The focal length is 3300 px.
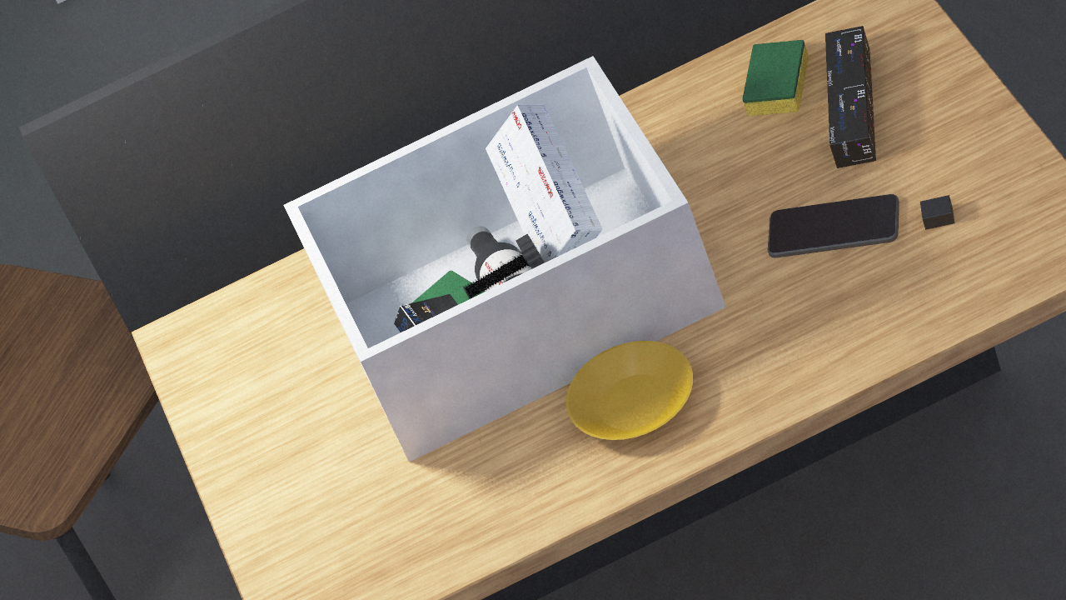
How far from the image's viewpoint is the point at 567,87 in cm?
384.7

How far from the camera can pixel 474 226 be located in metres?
3.926

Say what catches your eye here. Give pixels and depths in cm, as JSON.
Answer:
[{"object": "bolt", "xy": [507, 269], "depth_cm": 370.9}, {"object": "block", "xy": [937, 212], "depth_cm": 372.5}]

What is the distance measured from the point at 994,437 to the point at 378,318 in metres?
1.161

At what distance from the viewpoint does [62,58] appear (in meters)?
5.944

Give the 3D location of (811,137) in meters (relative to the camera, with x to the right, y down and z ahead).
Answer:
(0.329, -0.191, 3.898)

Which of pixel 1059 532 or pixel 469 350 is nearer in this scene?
pixel 469 350

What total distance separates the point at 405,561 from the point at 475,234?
45.9 cm

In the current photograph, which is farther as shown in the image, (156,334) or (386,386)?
(156,334)

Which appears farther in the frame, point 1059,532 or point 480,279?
point 1059,532

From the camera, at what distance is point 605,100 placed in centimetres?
381.6

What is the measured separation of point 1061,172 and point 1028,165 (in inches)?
1.68

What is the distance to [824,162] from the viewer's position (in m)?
3.862

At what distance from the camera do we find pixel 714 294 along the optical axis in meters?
3.726

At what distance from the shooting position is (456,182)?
3876 millimetres

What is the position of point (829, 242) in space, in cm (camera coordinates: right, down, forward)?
(33.7, -6.6, 375.7)

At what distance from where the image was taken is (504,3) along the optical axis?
13.333 feet

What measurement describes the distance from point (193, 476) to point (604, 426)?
496 mm
